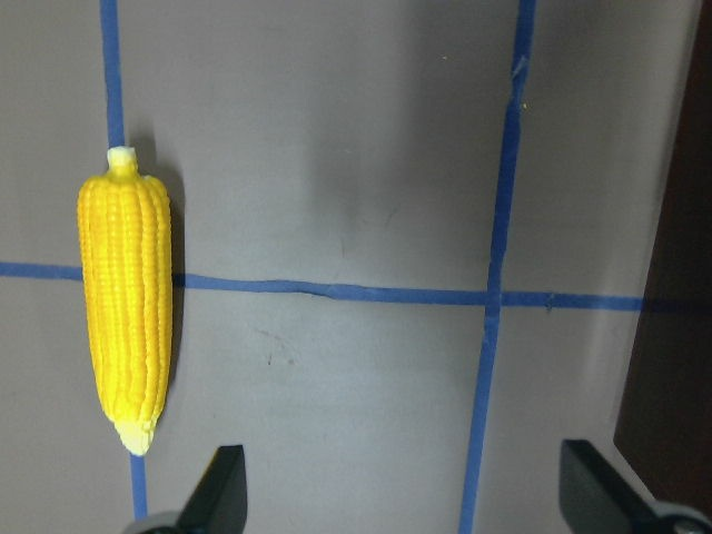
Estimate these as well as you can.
### How far is the point at (656, 219) from where the picture was taken (inches)? Round it.
~13 inches

### In this picture, how far from the camera is the point at (570, 237) (inches)? Round it.
~13 inches

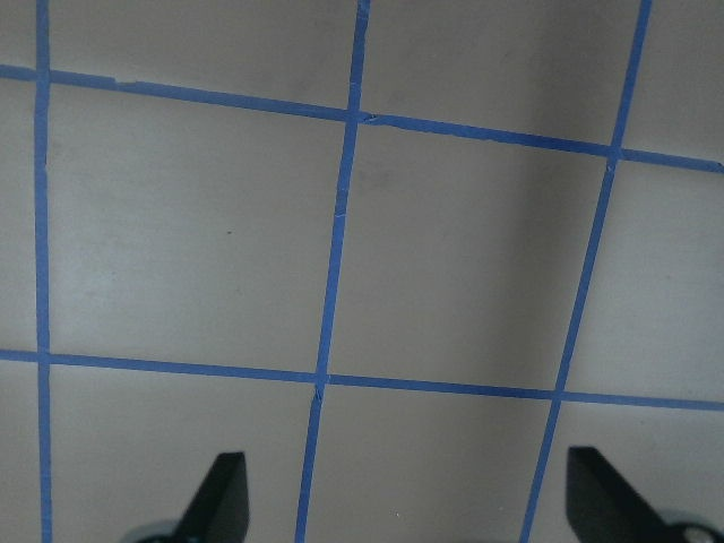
### How far is the point at (606, 519) from where the picture was taken (inches)? Round it.
~5 inches

### In this picture, how far from the camera is the point at (14, 253) (inches)? Round it.
~17 inches

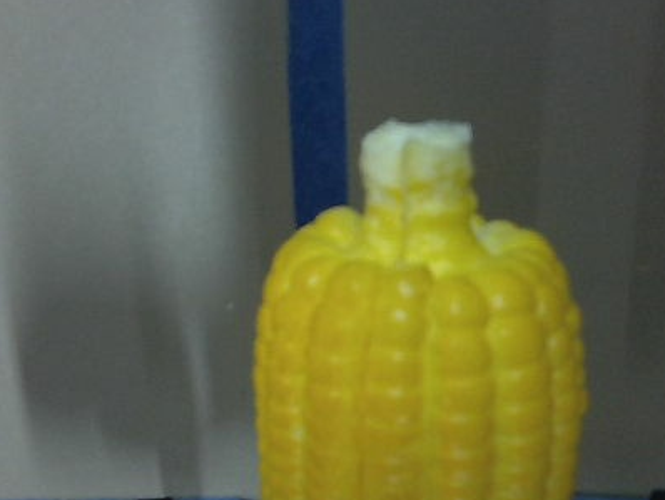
### How far is the point at (572, 32) from where the picture was taken (inches)? Round it.
~5 inches

### In this picture, how far from the camera is the point at (460, 244) (inches)? Round it.
~4 inches

